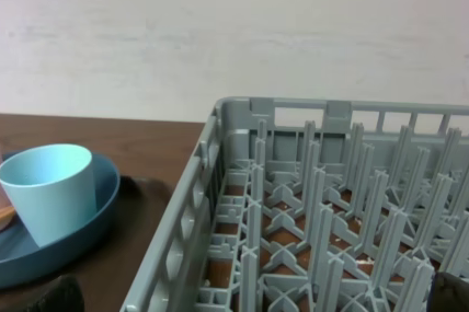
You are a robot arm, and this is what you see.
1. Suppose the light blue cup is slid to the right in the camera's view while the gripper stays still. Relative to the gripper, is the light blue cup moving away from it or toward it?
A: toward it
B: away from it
A: toward it
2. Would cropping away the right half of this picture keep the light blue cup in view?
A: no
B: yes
B: yes
